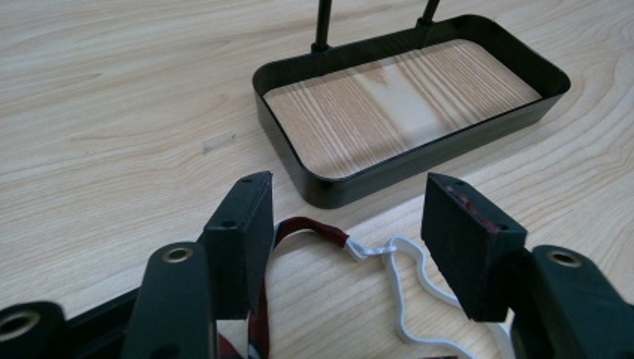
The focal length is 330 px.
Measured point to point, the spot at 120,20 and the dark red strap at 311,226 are 24.8 centimeters apart.
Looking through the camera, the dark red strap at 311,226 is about 17.5 centimeters away.
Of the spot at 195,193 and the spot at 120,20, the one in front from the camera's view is the spot at 195,193.
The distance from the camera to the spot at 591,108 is 24.7 centimeters.
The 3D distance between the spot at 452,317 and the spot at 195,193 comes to 14.9 centimeters.
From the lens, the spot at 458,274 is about 8.1 centimeters away.
